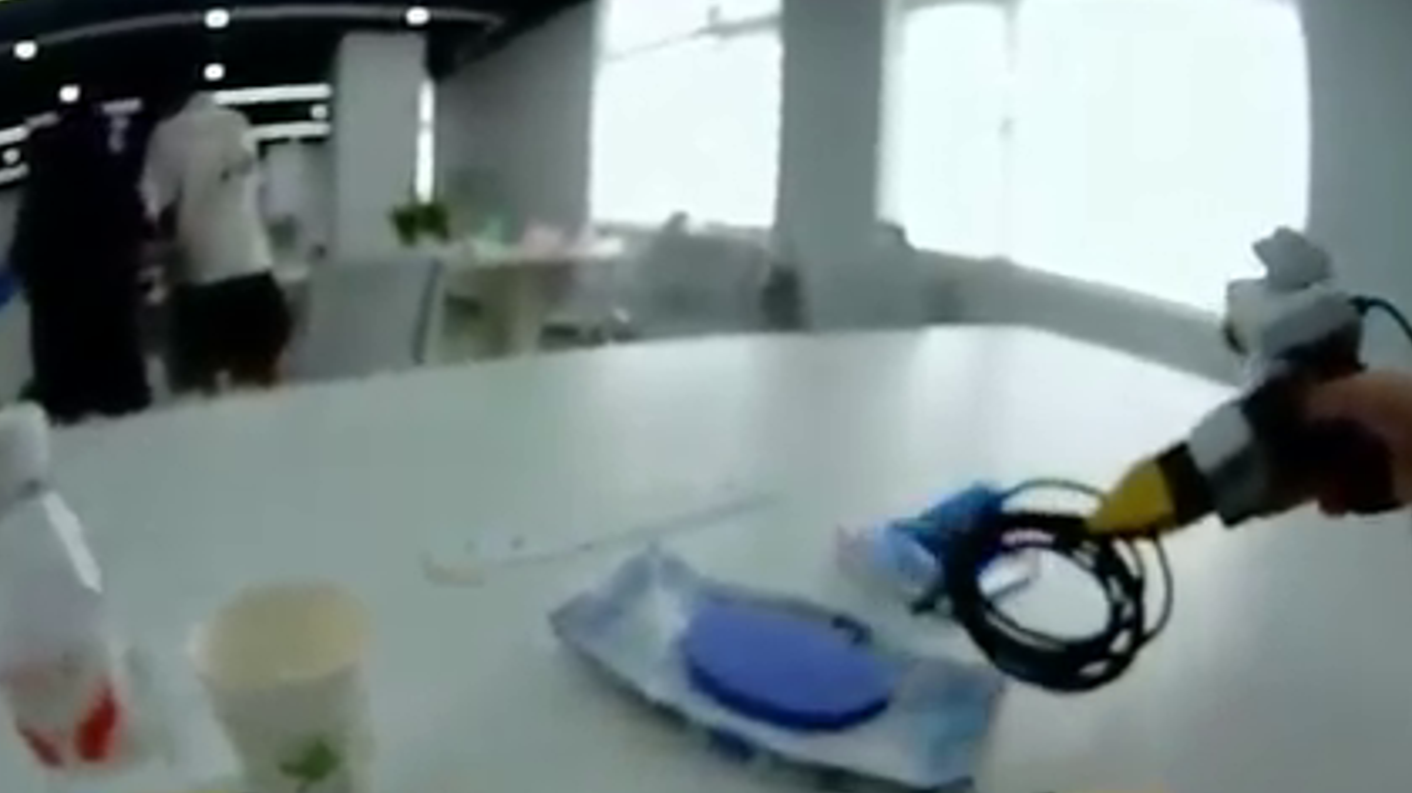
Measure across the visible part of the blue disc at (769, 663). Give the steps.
Real size ≈ 10.6 cm
Endpoints: (682, 641), (891, 694)
Size in the image = sqrt((891 - 682)^2 + (694 - 641)^2) = 216 px
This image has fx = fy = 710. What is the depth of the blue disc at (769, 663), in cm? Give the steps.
Distance from the camera = focal length * real size / size in the image = 710 * 10.6 / 216 = 34.8 cm
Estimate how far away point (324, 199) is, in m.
4.975
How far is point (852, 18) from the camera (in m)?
2.489
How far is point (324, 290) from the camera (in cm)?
135.6
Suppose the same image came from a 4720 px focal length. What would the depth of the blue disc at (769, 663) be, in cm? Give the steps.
Distance from the camera = focal length * real size / size in the image = 4720 * 10.6 / 216 = 231.6 cm
